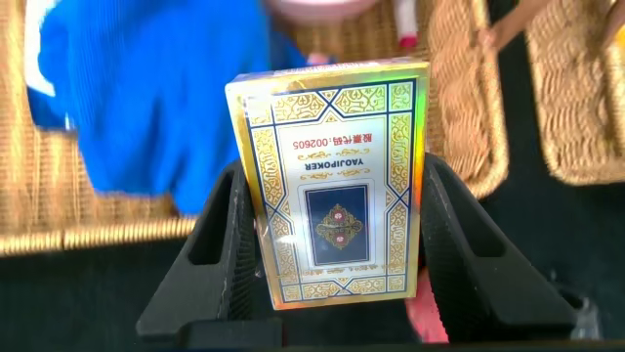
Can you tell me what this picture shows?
My black gripper is holding a box of playing cards upside down above a dark surface, with woven baskets and a bright blue cloth blurred behind it.
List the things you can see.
Playing card box, blue cloth, woven baskets, black gripper fingers
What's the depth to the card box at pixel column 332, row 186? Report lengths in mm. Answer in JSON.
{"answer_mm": 101}
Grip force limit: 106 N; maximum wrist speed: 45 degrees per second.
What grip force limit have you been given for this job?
106 N
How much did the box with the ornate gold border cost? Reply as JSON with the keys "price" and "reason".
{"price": null, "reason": "I can't tell what it cost from the photo"}
